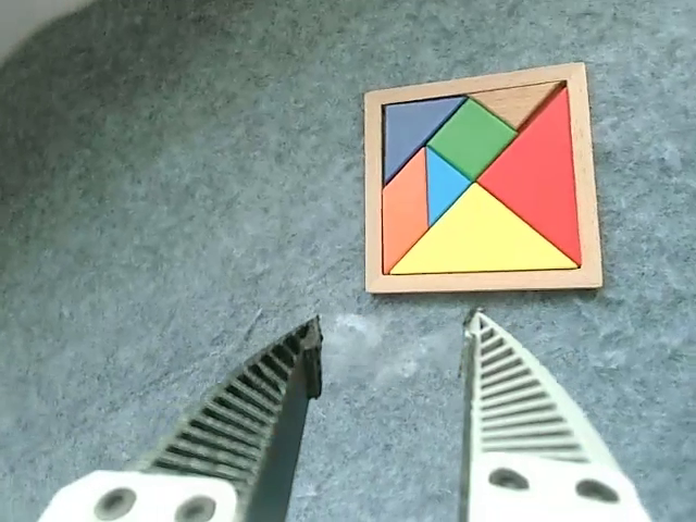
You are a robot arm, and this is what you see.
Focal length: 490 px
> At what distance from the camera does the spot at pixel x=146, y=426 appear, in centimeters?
31.1 centimeters
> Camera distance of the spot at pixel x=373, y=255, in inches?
10.8 inches
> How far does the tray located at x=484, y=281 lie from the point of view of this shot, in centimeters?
25.6 centimeters
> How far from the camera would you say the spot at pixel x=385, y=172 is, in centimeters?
28.1 centimeters
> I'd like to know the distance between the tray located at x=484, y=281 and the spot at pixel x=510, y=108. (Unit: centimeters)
9.5 centimeters
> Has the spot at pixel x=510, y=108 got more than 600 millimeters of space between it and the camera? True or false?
false
